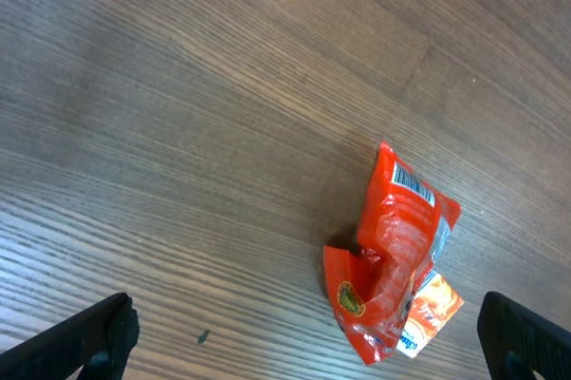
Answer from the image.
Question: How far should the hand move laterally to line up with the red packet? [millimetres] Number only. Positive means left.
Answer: -62

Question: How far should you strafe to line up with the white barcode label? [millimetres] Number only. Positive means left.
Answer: -77

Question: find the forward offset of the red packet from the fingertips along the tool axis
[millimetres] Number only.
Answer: 130

